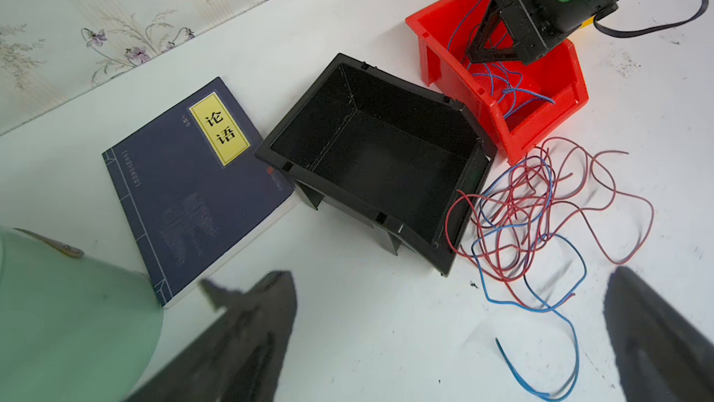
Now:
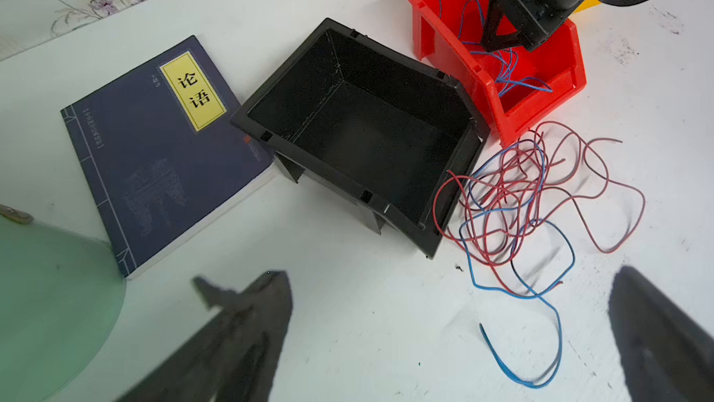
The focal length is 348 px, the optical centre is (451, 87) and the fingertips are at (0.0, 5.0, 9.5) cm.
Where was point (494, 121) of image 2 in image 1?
[500, 140]
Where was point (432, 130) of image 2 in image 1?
[441, 152]
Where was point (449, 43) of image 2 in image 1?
[454, 69]
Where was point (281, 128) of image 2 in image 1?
[301, 158]
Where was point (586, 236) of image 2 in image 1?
[596, 248]
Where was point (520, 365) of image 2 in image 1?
[538, 378]
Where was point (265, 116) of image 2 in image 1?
[286, 148]
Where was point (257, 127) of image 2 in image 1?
[279, 158]
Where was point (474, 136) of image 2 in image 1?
[482, 156]
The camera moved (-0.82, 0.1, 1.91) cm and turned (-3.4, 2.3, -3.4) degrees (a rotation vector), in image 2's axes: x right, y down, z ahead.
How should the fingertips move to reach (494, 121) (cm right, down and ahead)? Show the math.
In image 1: (500, 140)
Lens distortion: small
Corrected for the turn = (500, 140) rotated by (3.4, -2.3, 3.4) degrees = (483, 121)
Parallax in x = 483 − 494 = -11 px
Pixels from centre = 483 − 451 = 32 px
Depth = (focal length × move right − pixels from centre × move ahead) ÷ parallax = (348 × (-0.82) − 32 × 1.91) ÷ (-11) = (-285.36 − 61.12) ÷ (-11) = -346.48 ÷ (-11) = 31.5 cm
Right of the camera ≈ 3.9 cm
Down from the camera ≈ 2.9 cm
From the fingertips = (right, down, depth) − fingertips = (3.9, 2.9, 31.5) − (0.0, 5.0, 9.5) = (3.9, -2.1, 22.0) cm
If I closed now, would that point be between the fingertips? no
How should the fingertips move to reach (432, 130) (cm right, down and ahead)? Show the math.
In image 1: (441, 152)
Lens distortion: small
Corrected for the turn = (441, 152) rotated by (3.4, -2.3, 3.4) degrees = (424, 130)
Parallax in x = 424 − 432 = -8 px, too small to triangulate
Depth by eye ≈ 35.6 cm
Right of the camera ≈ -1.9 cm
Down from the camera ≈ 4.1 cm
From the fingertips = (right, down, depth) − fingertips = (-1.9, 4.1, 35.6) − (0.0, 5.0, 9.5) = (-1.9, -0.9, 26.1) cm
If I closed now, would that point be between the fingertips? no
